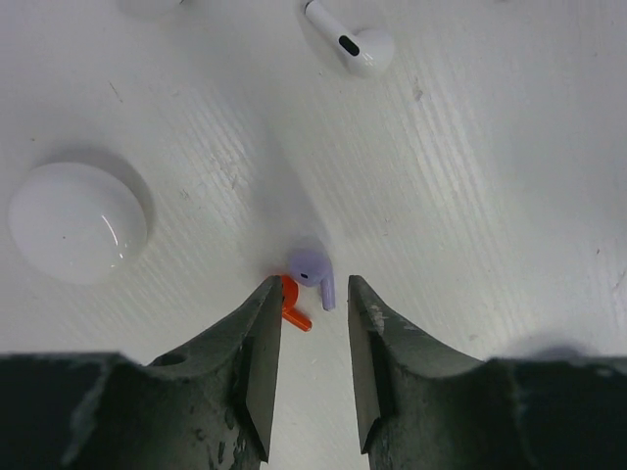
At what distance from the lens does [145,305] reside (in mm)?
177

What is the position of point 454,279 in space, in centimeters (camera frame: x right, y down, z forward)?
(6.2, 2.1, 17.7)

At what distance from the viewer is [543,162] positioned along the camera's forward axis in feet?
0.50

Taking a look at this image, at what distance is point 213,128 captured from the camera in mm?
144

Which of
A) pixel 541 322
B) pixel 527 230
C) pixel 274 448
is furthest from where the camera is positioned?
pixel 274 448

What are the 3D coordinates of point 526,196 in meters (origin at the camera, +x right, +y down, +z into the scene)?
(0.087, -0.016, 0.160)

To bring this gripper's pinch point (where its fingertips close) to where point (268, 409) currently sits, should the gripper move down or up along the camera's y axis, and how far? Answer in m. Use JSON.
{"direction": "down", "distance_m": 0.028}

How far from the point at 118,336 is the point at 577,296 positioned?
22.4 centimetres

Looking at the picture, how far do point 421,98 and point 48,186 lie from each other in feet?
0.46

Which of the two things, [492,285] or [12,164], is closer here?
[12,164]

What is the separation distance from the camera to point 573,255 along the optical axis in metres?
0.17

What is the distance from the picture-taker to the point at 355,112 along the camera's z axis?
0.468 ft

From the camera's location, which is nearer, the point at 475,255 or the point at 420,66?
the point at 420,66

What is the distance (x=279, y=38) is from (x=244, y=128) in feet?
0.11

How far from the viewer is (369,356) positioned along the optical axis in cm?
8.0

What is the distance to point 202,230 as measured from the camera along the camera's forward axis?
0.16m

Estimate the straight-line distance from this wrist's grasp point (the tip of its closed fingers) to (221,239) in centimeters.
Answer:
4.5

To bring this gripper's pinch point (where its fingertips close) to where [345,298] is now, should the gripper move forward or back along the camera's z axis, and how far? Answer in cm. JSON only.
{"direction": "forward", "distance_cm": 3.0}

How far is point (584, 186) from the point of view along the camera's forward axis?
6.25 inches

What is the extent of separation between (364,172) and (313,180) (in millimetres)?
21

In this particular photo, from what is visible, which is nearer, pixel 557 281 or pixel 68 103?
pixel 68 103

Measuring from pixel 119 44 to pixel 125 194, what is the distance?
5.2cm

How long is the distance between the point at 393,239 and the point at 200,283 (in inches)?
3.49

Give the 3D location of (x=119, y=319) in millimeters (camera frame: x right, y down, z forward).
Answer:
(-95, 41, 180)

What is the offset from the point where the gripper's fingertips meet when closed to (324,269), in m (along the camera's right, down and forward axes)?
(0.005, -0.004, 0.020)

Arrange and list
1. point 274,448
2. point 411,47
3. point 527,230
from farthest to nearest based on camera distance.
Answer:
1. point 274,448
2. point 527,230
3. point 411,47

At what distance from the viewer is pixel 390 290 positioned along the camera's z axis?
178mm
